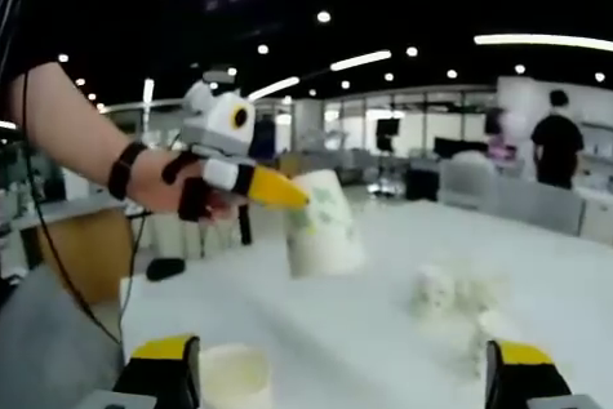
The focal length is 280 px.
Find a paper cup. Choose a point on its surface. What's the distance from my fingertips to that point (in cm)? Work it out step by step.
Where the fingertips would meet: pixel (363, 333), depth ≈ 12.8 cm
Paper cup: pixel (324, 245), depth ≈ 22.7 cm
Forward = object depth - fingertip depth = 22.7 - 12.8 = 9.9 cm
Right of the fingertips ≈ -2.5 cm
Down from the fingertips ≈ -3.5 cm
Distance = √(forward² + right² + down²) = √(9.9² + (-2.5)² + (-3.5)²) = 10.8 cm
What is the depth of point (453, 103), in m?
5.30
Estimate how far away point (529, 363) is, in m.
0.07
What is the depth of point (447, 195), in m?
2.37
